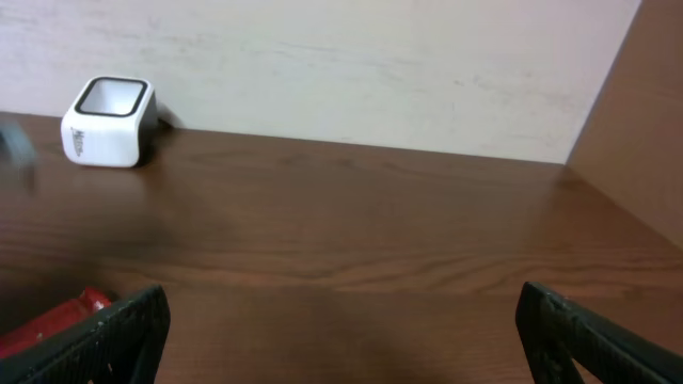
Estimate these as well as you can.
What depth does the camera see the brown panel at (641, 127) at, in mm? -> 509mm.
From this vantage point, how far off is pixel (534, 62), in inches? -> 21.9in.
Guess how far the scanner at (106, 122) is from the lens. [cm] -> 42.2cm.
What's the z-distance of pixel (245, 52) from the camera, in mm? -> 529mm.
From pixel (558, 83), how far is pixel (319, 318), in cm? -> 55.9cm.
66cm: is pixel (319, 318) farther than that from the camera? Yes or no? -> No.
